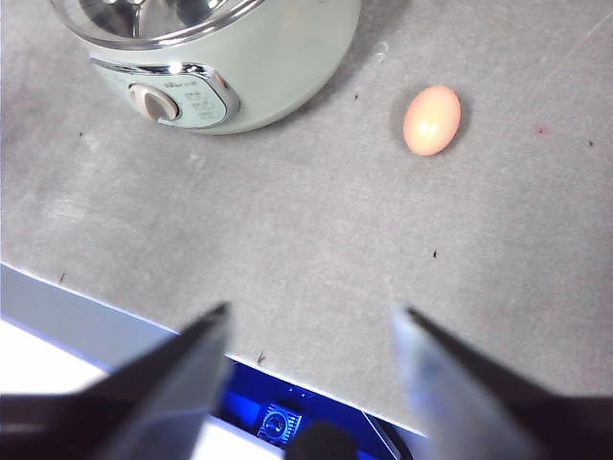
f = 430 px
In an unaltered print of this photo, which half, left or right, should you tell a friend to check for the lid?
Left.
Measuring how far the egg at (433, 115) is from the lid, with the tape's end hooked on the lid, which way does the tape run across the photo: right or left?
Right.
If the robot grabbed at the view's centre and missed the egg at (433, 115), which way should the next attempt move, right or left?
Right.
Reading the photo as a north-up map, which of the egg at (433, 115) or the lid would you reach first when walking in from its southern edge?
The egg.
